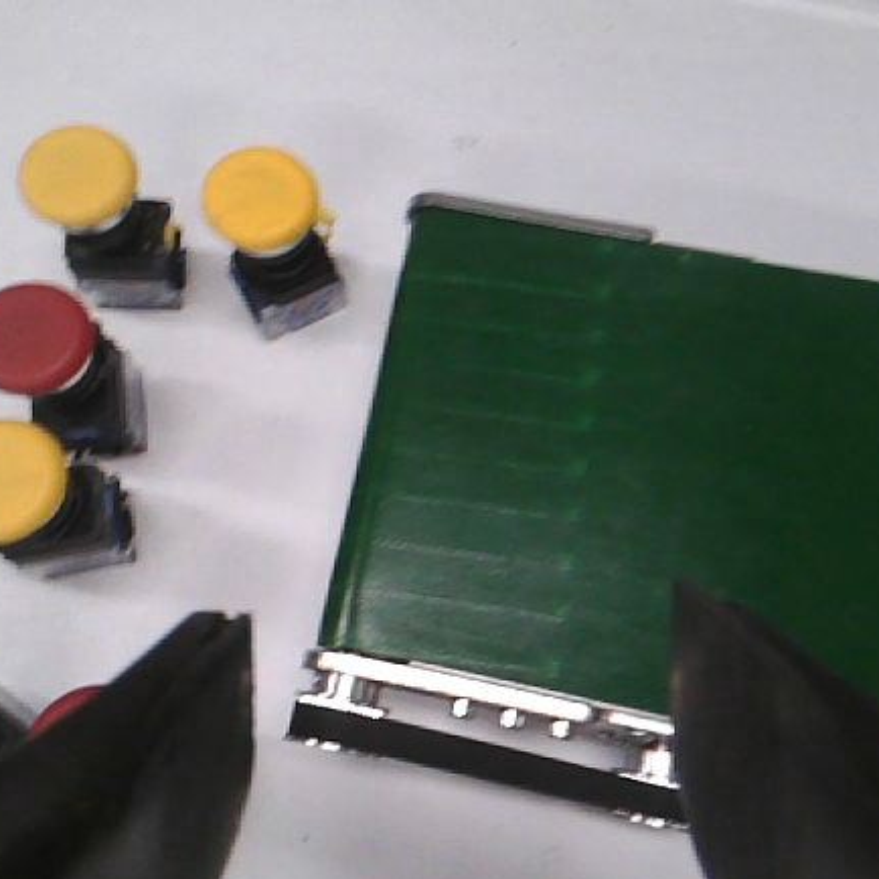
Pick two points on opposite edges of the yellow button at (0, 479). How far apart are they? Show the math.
Real size ≈ 3.7 cm
Edge pixels: (0, 420), (0, 543)
Size in the image = 543 − 420 = 123 px
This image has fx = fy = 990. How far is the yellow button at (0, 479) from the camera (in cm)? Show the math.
Depth = focal length × real size ÷ size in the image = 990 × 3.7 ÷ 123 = 29.8 cm
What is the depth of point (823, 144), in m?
0.41
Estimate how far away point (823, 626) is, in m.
0.28
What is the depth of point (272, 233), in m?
0.32
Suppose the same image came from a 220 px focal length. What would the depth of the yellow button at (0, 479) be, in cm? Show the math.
Depth = focal length × real size ÷ size in the image = 220 × 3.7 ÷ 123 = 6.6 cm
